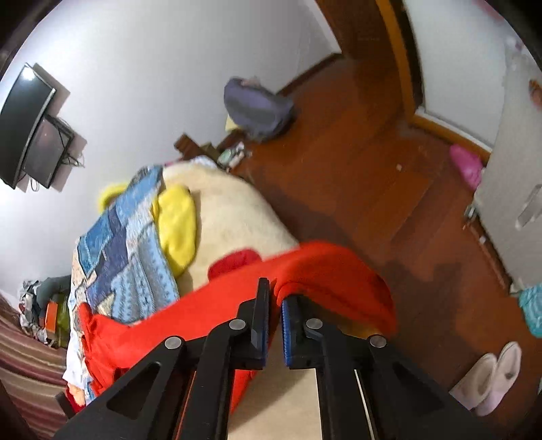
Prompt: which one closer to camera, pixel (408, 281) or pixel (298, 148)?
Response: pixel (408, 281)

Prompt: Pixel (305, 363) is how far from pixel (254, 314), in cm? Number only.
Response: 3.1

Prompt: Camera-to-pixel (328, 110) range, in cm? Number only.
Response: 109.2

